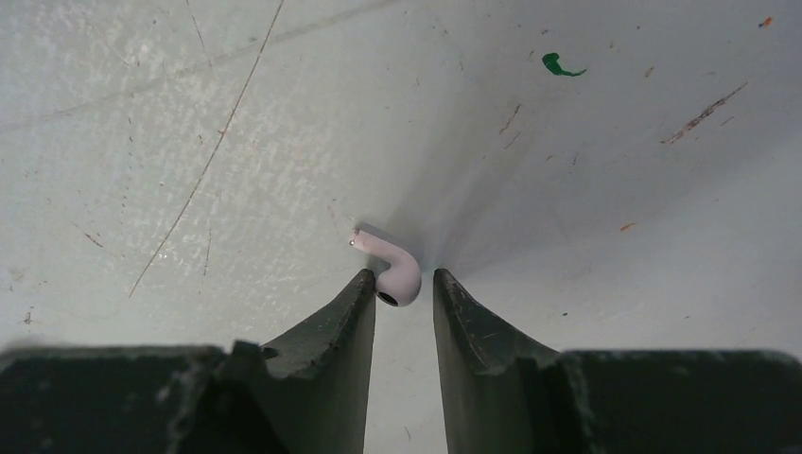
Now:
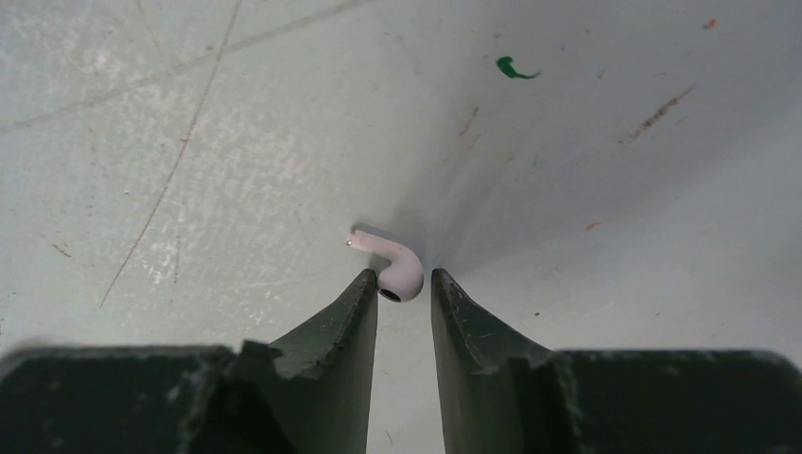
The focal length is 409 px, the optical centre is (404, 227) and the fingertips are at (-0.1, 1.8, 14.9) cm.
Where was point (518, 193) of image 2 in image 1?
[555, 192]
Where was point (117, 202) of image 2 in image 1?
[152, 193]
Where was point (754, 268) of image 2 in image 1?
[788, 273]
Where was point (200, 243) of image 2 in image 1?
[232, 236]
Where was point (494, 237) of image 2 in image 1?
[527, 236]
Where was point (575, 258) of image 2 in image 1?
[608, 259]
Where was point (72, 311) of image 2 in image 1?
[101, 301]
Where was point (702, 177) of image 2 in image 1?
[743, 179]
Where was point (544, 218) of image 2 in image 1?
[579, 218]
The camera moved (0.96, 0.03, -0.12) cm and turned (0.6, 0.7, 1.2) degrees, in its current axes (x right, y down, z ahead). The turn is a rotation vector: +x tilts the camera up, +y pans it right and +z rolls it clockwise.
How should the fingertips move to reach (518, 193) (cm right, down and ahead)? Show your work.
Match in image 1: (555, 192)
Lens distortion: small
With the camera's turn undone = (555, 192) rotated by (-0.6, -0.7, -1.2) degrees = (549, 193)
Parallax in x = 549 - 518 = 31 px
Pixels from centre = 549 - 404 = 145 px
Depth = (focal length * move right - pixels from centre * move ahead) / parallax = (409 * 0.96 - 145 * (-0.12)) / 31 = (392.64 - (-17.4)) / 31 = 410.04 / 31 = 13.2 cm
Right of the camera = (x - centre x) * depth / focal length = (518 - 404) * 13.2 / 409 = 3.7 cm
Down from the camera = (y - centre y) * depth / focal length = (193 - 227) * 13.2 / 409 = -1.1 cm
Offset = (right, down, depth) - fingertips = (3.7, -1.1, 13.2) - (-0.1, 1.8, 14.9) = (3.8, -2.9, -1.7) cm
Between the fingers? no
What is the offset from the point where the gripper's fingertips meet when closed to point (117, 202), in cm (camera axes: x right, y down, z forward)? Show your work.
Match in image 1: (152, 193)
Lens distortion: small
With the camera's turn undone = (152, 193) rotated by (-0.6, -0.7, -1.2) degrees = (145, 202)
Parallax in x = 145 - 117 = 28 px
Pixels from centre = 145 - 404 = -259 px
Depth = (focal length * move right - pixels from centre * move ahead) / parallax = (409 * 0.96 - (-259) * (-0.12)) / 28 = (392.64 - 31.08) / 28 = 361.56 / 28 = 12.9 cm
Right of the camera = (x - centre x) * depth / focal length = (117 - 404) * 12.9 / 409 = -9.1 cm
Down from the camera = (y - centre y) * depth / focal length = (202 - 227) * 12.9 / 409 = -0.8 cm
Offset = (right, down, depth) - fingertips = (-9.1, -0.8, 12.9) - (-0.1, 1.8, 14.9) = (-9.0, -2.6, -2.0) cm
Between the fingers? no
